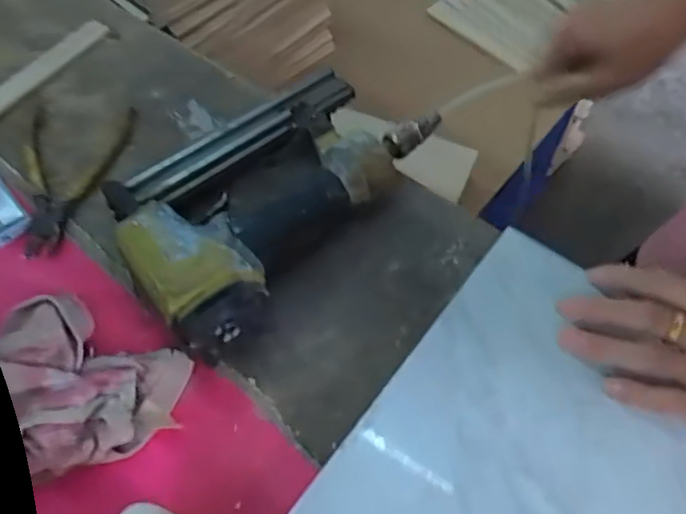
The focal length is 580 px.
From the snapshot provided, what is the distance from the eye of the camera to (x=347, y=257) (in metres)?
0.416

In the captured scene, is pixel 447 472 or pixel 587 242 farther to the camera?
pixel 587 242

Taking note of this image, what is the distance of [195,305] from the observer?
339 mm

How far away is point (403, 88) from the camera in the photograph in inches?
41.07

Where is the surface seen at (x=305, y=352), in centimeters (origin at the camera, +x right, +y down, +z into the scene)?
(-2.5, 6.4, 39.2)

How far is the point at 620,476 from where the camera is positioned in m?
0.334

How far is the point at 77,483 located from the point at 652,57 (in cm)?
47.7

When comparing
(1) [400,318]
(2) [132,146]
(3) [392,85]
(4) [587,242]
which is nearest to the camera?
(1) [400,318]

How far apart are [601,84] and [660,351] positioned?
0.206m

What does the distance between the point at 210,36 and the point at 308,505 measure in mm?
590

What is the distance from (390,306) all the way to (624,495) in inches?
7.00

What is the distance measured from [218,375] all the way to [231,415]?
0.028 m

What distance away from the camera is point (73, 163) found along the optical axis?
471 mm

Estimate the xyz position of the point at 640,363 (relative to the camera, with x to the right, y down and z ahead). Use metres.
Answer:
(0.181, 0.065, 0.354)

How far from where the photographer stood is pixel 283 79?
88.7 cm

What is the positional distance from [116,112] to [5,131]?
9.5 cm

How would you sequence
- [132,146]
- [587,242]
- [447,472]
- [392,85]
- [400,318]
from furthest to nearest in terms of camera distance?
[587,242]
[392,85]
[132,146]
[400,318]
[447,472]

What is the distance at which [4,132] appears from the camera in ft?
1.600

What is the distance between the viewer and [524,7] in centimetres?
102.7

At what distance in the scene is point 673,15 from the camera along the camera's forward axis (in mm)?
403

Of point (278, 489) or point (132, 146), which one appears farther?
point (132, 146)

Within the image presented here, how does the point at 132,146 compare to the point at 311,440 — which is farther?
the point at 132,146

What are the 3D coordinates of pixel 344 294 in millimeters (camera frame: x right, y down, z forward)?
(1, 26, 406)
